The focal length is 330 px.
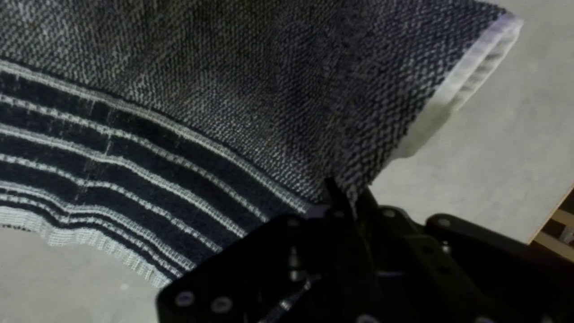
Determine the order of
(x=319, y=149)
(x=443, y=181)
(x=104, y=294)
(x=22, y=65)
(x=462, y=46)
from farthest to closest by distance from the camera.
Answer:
(x=443, y=181) → (x=104, y=294) → (x=22, y=65) → (x=319, y=149) → (x=462, y=46)

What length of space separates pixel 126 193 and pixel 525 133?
394 mm

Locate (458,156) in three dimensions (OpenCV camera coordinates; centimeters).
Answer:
(17.6, -0.7, 34.1)

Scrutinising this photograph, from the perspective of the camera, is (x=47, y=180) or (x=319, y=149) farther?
(x=47, y=180)

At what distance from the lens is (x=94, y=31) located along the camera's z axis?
203 mm

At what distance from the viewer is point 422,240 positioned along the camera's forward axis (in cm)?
10.2

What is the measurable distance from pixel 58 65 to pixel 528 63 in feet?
1.29

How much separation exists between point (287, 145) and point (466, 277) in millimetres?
113

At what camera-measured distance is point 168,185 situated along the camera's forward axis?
0.24m

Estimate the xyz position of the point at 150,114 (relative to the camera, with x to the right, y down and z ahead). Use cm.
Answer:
(-9.1, -3.2, 21.8)

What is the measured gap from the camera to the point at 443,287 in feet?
0.27

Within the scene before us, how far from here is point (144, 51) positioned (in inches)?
8.12

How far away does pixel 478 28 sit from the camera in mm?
139

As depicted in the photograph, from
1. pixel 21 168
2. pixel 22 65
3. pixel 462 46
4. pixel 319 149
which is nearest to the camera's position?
pixel 462 46

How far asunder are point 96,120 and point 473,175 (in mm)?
360

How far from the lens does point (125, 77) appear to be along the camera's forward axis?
0.699 feet

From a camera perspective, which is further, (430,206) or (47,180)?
(430,206)

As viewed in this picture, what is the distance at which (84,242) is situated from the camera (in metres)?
0.25

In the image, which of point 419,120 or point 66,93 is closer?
point 419,120

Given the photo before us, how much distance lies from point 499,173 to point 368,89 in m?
0.30

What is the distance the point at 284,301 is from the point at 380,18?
0.424 feet

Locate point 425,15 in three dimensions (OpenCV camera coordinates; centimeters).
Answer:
(6.0, -6.5, 14.5)

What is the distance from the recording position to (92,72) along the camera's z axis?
0.21 meters
